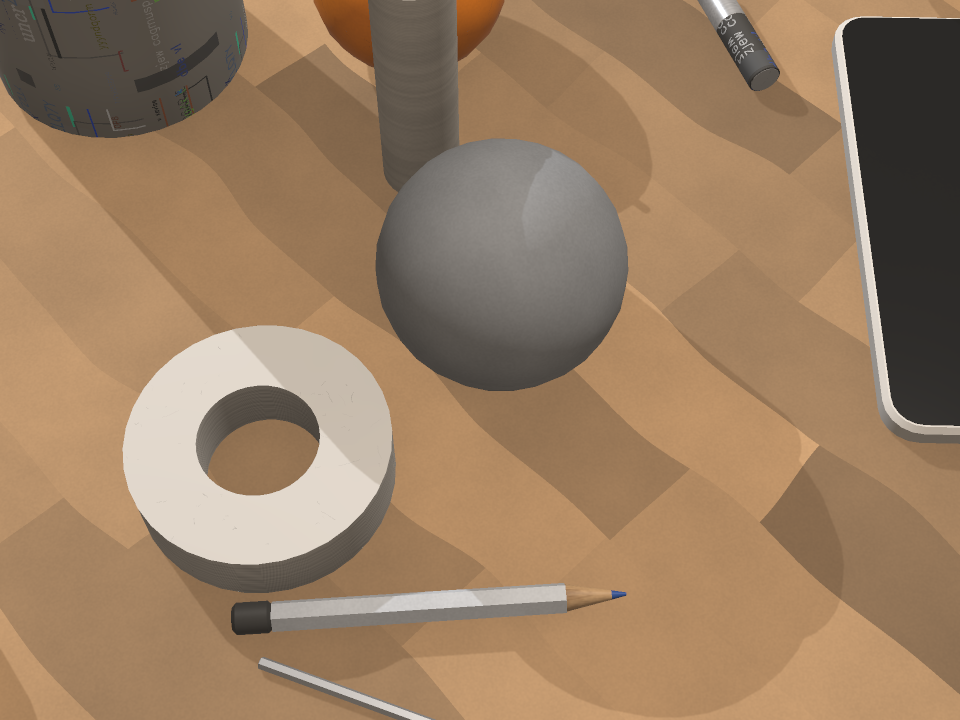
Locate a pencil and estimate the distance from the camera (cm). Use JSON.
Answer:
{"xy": [413, 607], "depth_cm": 36.5}

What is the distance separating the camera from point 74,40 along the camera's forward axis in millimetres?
407

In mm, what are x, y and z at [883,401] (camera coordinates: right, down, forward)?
(110, 11, 396)

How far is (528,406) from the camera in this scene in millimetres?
403

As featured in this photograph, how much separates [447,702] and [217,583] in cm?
6.6

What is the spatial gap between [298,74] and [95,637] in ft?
0.627

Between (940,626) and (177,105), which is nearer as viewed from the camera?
(940,626)

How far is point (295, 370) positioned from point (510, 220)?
0.075 meters

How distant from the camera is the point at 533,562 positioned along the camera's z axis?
1.245 ft

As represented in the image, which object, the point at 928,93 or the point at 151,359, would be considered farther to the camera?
the point at 928,93

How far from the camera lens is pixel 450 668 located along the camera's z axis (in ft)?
1.198

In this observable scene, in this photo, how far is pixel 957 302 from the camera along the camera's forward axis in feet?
1.347

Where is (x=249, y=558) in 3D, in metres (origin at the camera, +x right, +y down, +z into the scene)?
(-0.057, 0.049, 0.360)

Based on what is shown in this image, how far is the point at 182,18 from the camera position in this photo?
416 mm

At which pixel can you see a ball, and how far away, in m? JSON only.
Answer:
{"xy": [501, 264], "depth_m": 0.353}

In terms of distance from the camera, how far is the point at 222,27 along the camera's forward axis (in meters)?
0.436

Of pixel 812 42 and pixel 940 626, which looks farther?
pixel 812 42

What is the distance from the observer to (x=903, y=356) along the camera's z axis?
40.1 centimetres

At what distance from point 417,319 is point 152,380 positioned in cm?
7.5
